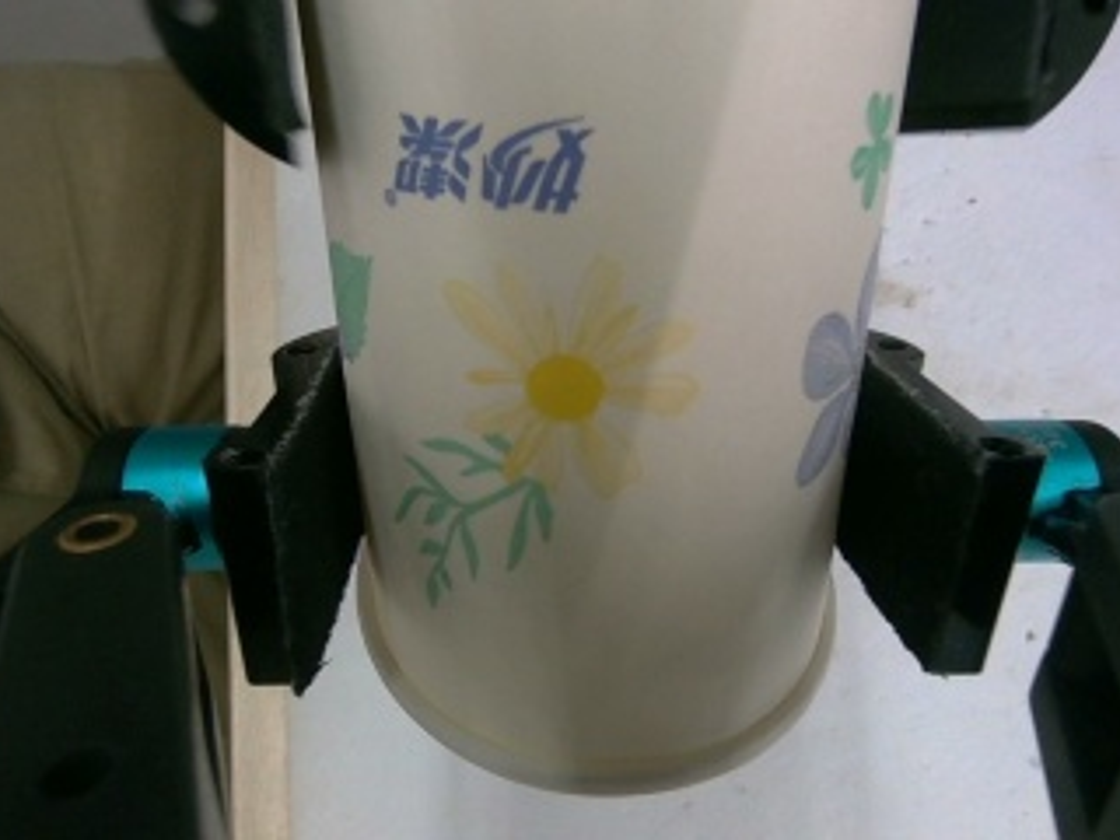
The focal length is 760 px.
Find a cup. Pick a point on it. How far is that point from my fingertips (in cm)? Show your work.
Where the fingertips would meet: pixel (587, 463), depth ≈ 11.2 cm
Cup: pixel (603, 162), depth ≈ 6.5 cm
Ahead = object depth - fingertip depth = 6.5 - 11.2 = -4.7 cm
Right of the fingertips ≈ -0.2 cm
Down from the fingertips ≈ -2.9 cm
Straight-line distance = sqrt(ahead^2 + right^2 + down^2) = sqrt((-4.7)^2 + (-0.2)^2 + (-2.9)^2) = 5.5 cm
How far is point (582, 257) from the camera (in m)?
0.069
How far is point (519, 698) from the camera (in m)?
0.090
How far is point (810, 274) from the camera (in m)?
0.074
